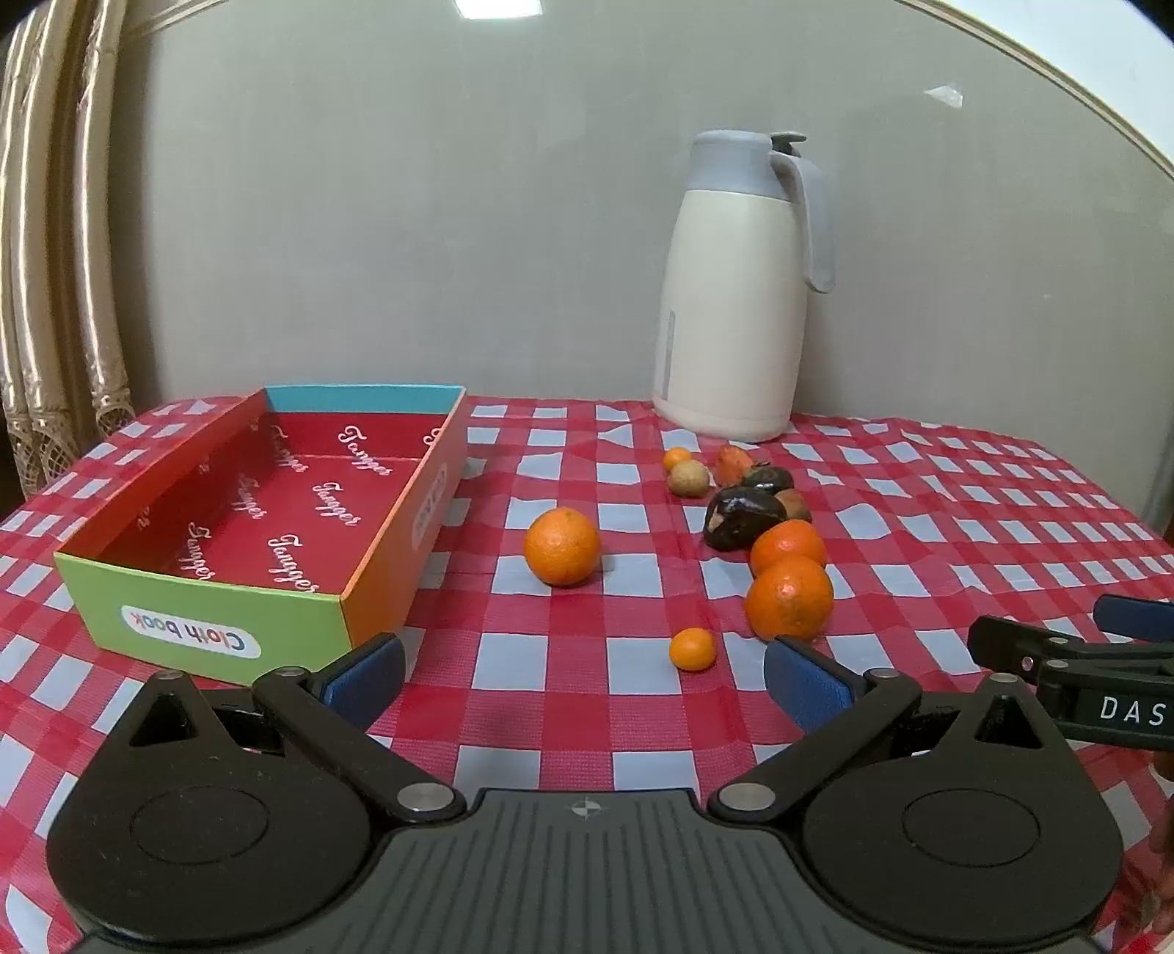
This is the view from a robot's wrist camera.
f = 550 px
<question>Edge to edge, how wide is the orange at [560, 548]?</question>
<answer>3.8 cm</answer>
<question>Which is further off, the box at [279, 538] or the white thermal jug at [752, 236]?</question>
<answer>The white thermal jug</answer>
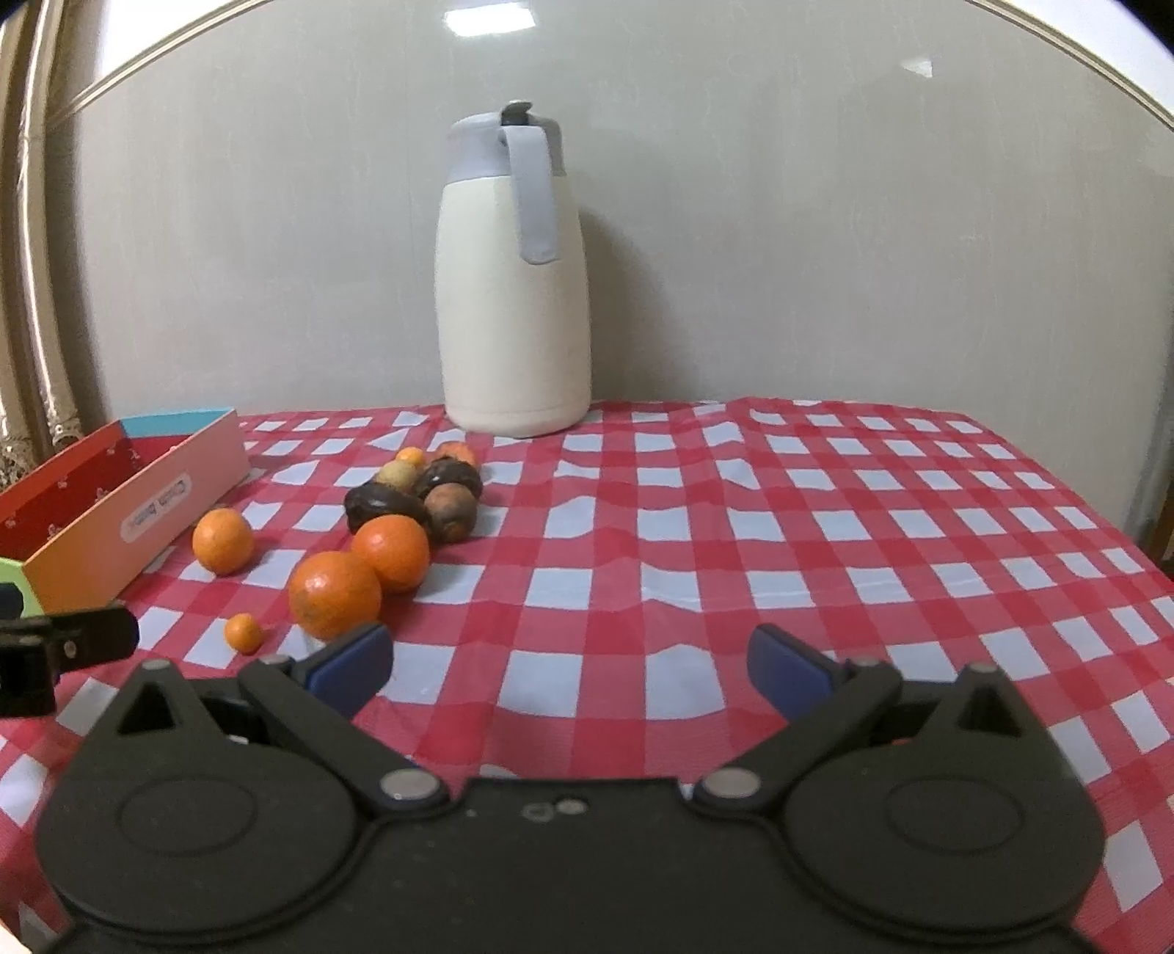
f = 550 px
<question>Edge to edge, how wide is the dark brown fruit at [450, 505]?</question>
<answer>2.7 cm</answer>
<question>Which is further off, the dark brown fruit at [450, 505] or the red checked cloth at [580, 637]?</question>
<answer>The dark brown fruit</answer>
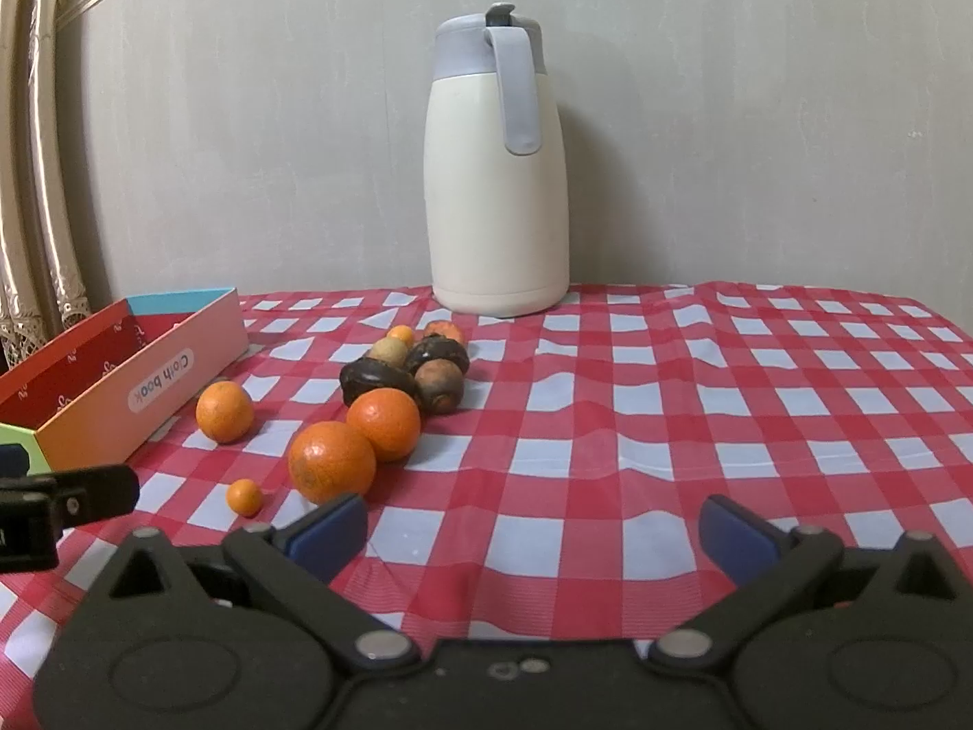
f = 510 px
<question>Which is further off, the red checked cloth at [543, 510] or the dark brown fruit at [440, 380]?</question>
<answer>The dark brown fruit</answer>
